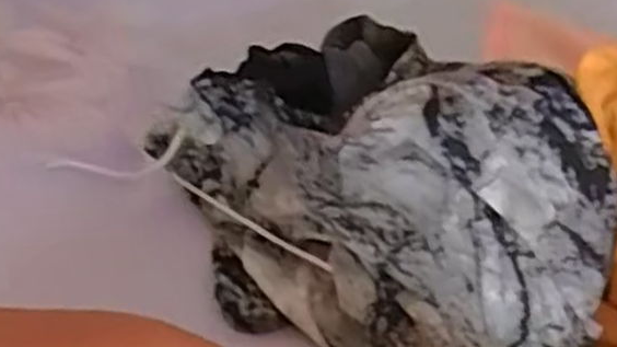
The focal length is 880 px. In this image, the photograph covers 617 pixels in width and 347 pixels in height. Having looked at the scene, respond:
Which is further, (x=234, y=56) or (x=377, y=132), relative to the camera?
(x=234, y=56)

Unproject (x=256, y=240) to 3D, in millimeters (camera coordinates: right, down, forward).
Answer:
(-37, 48, 640)

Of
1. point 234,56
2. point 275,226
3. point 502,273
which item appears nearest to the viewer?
point 502,273

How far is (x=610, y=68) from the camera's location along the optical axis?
0.621 meters

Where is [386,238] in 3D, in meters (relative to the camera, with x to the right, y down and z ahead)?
(0.052, 0.043, 0.577)

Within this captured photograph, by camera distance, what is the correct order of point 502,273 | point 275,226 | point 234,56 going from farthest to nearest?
point 234,56 > point 275,226 > point 502,273

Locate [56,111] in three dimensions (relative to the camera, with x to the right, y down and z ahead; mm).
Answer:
(-216, -53, 788)

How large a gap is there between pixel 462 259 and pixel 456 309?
0.104 feet

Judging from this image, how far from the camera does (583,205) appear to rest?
1.885ft

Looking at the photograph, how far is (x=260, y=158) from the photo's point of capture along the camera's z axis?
686 millimetres

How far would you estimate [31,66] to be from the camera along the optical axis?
831mm

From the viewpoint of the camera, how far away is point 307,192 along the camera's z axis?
0.622m

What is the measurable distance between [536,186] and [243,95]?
0.808ft

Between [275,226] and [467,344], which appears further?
[275,226]

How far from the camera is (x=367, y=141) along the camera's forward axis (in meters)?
0.609

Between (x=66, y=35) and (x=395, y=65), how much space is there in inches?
12.96

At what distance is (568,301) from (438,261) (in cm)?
8.9

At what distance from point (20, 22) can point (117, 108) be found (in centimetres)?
16.5

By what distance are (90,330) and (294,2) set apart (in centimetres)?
66.2

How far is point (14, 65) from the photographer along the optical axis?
827mm

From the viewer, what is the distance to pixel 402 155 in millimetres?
594

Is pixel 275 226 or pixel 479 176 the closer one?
pixel 479 176

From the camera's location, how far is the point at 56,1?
87.7 centimetres
